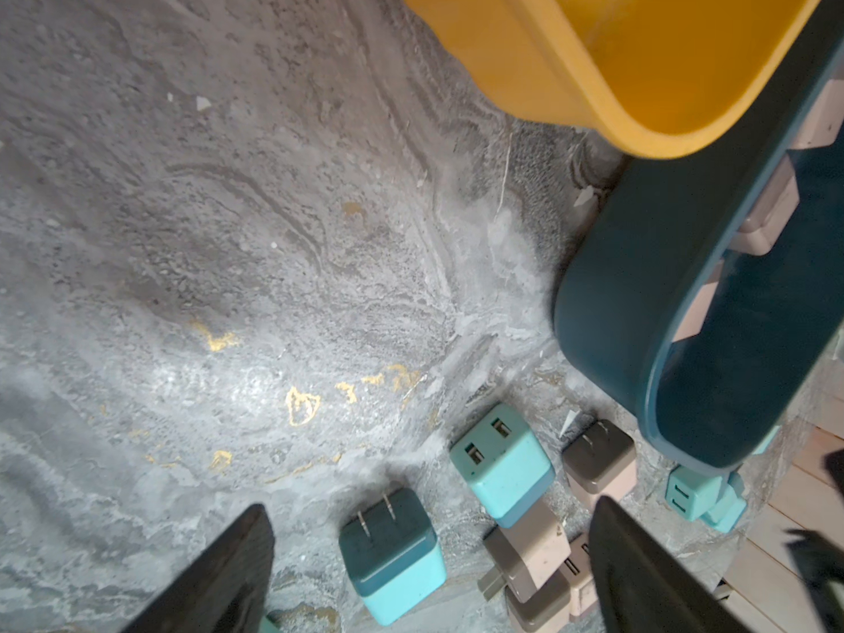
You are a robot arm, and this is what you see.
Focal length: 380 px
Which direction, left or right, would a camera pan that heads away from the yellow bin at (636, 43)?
left
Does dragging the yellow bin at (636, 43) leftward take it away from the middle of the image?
no
